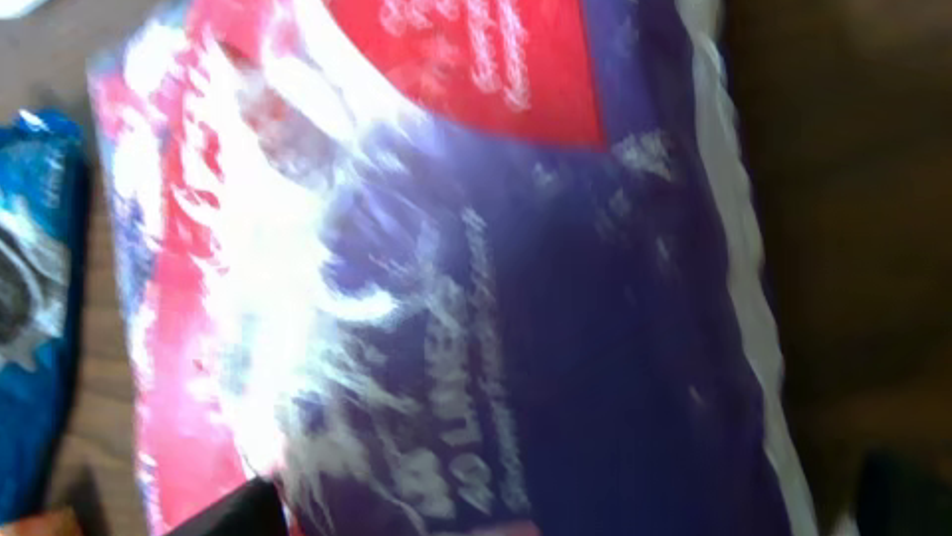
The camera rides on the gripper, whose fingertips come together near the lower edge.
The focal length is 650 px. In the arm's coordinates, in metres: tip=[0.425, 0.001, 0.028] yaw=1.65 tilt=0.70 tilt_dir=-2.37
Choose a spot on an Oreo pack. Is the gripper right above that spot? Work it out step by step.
Oreo pack: at (6, 195)
Where the gripper would land: (552, 521)
Gap right in the picture ≈ -0.217 m
Gap up in the picture ≈ 0.075 m
Picture right, in the arm's axes = (cos(yaw), sin(yaw)) = (cos(1.65), sin(1.65)) = (-0.079, 0.997)
Picture up, in the arm's axes = (-sin(yaw), cos(yaw)) = (-0.997, -0.079)
Move = gap right × picture right + gap up × picture up = -0.217 × (-0.079, 0.997) + 0.075 × (-0.997, -0.079) = (-0.058, -0.222) m
Target = tip + move = (0.425, 0.001) + (-0.058, -0.222) = (0.367, -0.221) m
Length of the move = √((-0.058)² + (-0.222)²) = 0.229 m
Lined up (within 0.02 m)? 0.229 ≥ 0.02, so no
